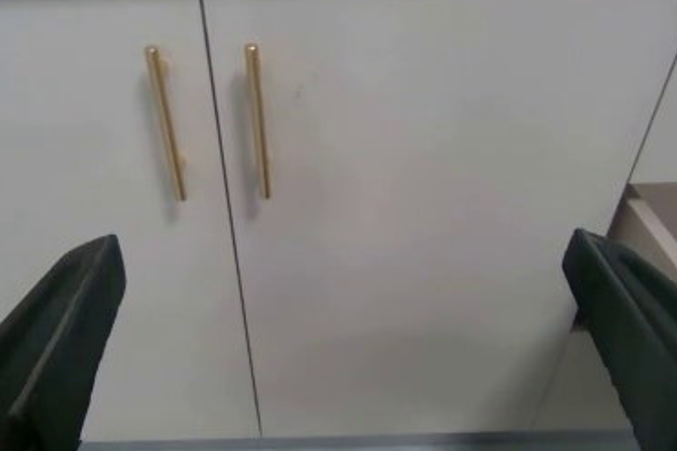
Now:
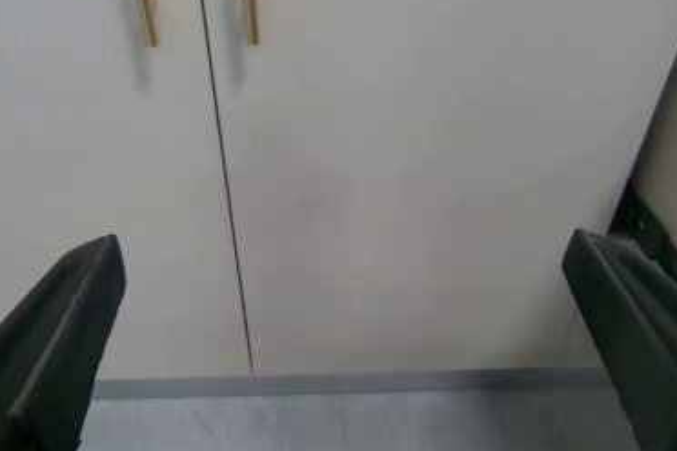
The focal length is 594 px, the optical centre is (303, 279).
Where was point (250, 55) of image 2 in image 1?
[262, 202]
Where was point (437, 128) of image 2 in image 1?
[423, 249]
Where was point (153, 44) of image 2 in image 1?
[182, 198]
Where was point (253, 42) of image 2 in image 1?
[266, 195]
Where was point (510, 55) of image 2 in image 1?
[484, 196]
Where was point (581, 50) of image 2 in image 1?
[544, 191]
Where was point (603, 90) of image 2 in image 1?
[564, 220]
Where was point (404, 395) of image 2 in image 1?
[397, 449]
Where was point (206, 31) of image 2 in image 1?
[225, 181]
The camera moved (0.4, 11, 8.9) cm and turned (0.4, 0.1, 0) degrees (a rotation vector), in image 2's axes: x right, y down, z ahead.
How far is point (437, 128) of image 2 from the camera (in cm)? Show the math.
In image 1: (423, 249)
Lens distortion: small
Corrected for the turn = (423, 249) rotated by (-0.4, -0.1, 0) degrees = (422, 253)
Disparity in y = 253 - 128 = 125 px
Pixels from centre = 253 - 279 = -26 px
Depth = (focal length · move down - pixels from centre · move ahead) / disparity = (594 · 11 - (-26) · 8.9) / 125 = (6534 - (-231.4)) / 125 = 6765.4 / 125 = 54.1 cm
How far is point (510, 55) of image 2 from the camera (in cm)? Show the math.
In image 1: (484, 196)
Lens distortion: small
Corrected for the turn = (484, 196) rotated by (-0.4, -0.1, 0) degrees = (483, 200)
Disparity in y = 200 - 55 = 145 px
Pixels from centre = 200 - 279 = -79 px
Depth = (focal length · move down - pixels from centre · move ahead) / disparity = (594 · 11 - (-79) · 8.9) / 145 = (6534 - (-703.1)) / 145 = 7237.1 / 145 = 49.9 cm
